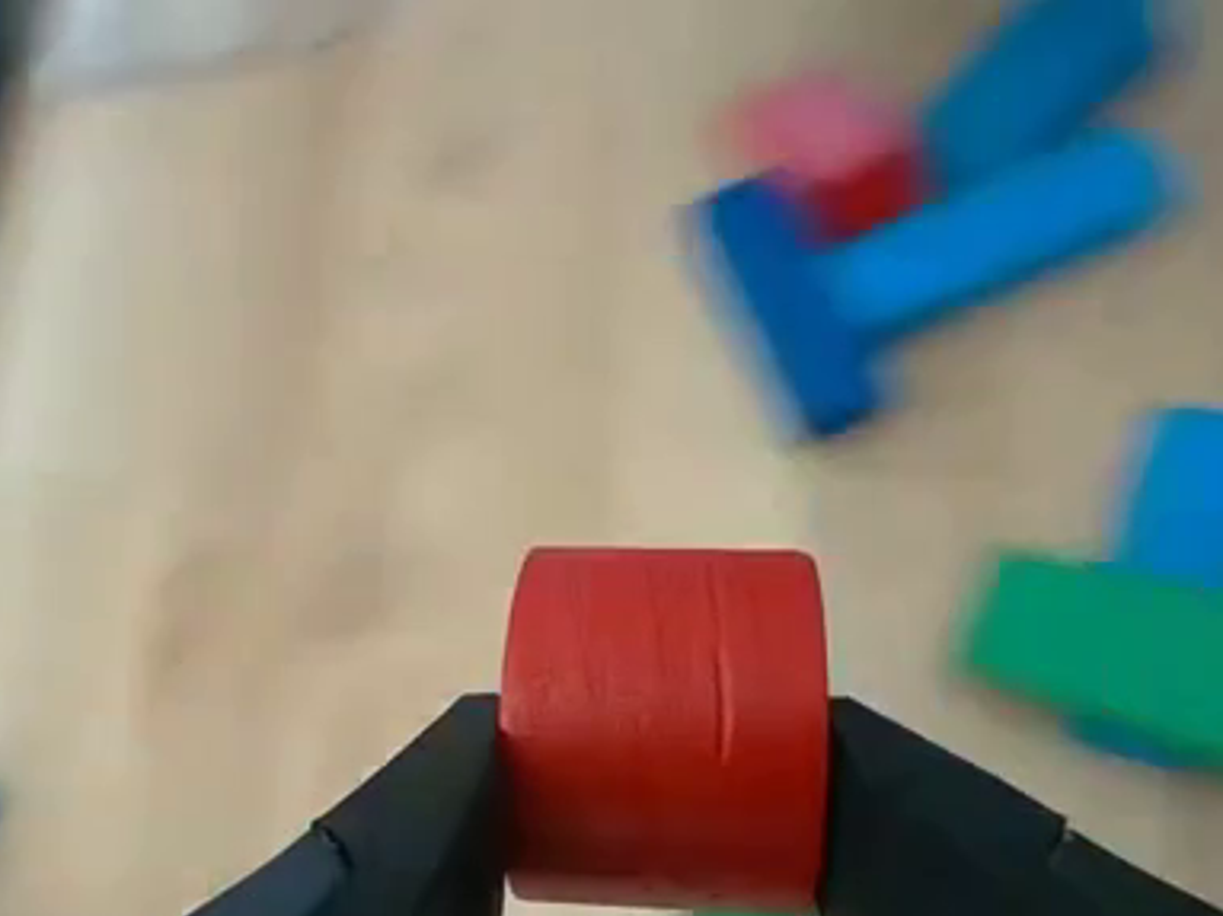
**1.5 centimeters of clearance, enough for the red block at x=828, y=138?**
No.

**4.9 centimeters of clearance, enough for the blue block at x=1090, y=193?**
Yes.

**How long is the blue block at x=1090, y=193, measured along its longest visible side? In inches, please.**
3.1 inches.

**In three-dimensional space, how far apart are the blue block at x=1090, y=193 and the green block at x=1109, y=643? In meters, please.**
0.111 meters.

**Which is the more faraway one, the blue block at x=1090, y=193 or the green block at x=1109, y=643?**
The blue block.

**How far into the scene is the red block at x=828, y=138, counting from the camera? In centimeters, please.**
25.9 centimeters.

